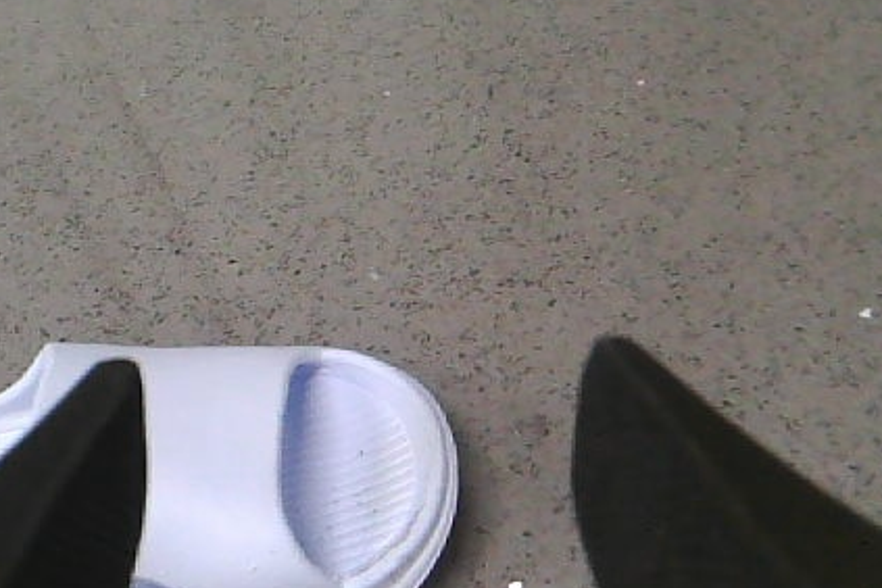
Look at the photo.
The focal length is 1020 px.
Query: Work out how much the end effector should move sideways and vertically to point at the slipper at <303, 463>.
a) 2cm to the left, 13cm up b) 2cm to the left, 13cm down
Result: b)
Query: 30cm forward along the gripper axis — would that still leave it short of the slipper at <303, 463>?
a) No b) Yes
Result: a)
